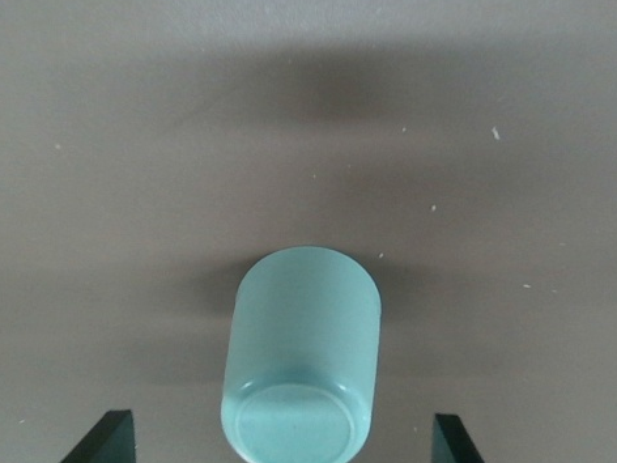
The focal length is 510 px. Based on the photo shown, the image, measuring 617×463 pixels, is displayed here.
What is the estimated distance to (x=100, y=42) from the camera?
0.708 ft

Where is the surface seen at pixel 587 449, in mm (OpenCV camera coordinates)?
(164, 128, 288)

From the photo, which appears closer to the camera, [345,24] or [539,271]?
[345,24]

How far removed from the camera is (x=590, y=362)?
264 millimetres

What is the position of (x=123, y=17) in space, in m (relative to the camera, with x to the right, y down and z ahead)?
(-0.076, -0.088, 0.211)

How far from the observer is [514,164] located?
8.86 inches

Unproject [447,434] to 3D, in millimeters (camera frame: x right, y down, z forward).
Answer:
(37, 54, 131)

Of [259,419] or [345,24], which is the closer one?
[259,419]

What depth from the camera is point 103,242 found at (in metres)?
0.253

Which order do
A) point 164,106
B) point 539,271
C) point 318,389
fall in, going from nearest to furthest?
point 318,389, point 164,106, point 539,271

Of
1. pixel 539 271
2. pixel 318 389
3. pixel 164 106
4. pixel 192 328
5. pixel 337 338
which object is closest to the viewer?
pixel 318 389

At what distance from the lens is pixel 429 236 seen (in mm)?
241

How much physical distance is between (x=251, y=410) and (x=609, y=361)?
0.201 metres

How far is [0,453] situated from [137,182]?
209mm

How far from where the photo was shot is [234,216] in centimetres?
24.3

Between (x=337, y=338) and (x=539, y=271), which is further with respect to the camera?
(x=539, y=271)

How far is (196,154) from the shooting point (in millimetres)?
233

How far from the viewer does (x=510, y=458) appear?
293mm

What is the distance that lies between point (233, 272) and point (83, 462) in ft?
0.461

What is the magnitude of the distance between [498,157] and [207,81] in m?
0.132

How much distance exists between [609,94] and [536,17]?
0.047m

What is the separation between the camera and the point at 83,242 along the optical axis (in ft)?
0.831
